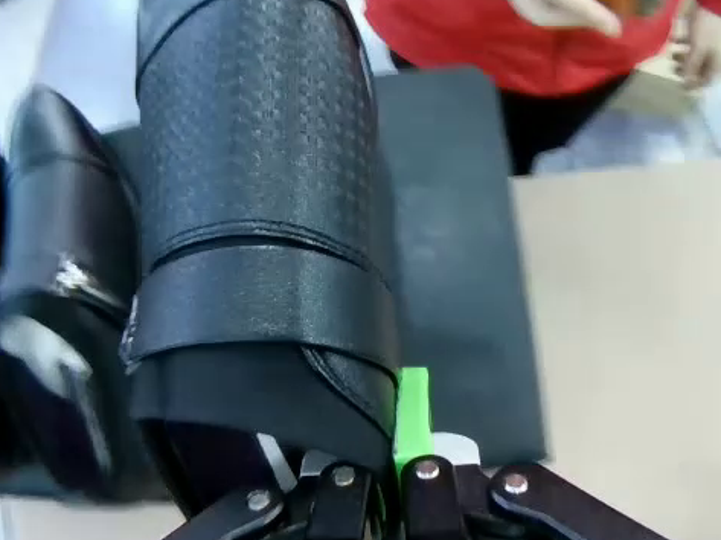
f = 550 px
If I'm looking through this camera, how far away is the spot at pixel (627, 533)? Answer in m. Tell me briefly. The spot at pixel (627, 533) sits 0.080 meters from the camera.
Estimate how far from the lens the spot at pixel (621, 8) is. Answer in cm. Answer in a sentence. The distance from the camera to the spot at pixel (621, 8) is 32.0 centimeters.
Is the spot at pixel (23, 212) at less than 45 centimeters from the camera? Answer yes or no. Yes
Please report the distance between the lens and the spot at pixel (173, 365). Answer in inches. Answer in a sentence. The range from the camera to the spot at pixel (173, 365) is 4.2 inches.
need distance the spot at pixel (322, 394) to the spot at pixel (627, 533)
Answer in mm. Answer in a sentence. As the crow flies, the spot at pixel (322, 394) to the spot at pixel (627, 533) is 64 millimeters.
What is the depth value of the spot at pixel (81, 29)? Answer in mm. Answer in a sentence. From the lens, the spot at pixel (81, 29) is about 1773 millimeters away.
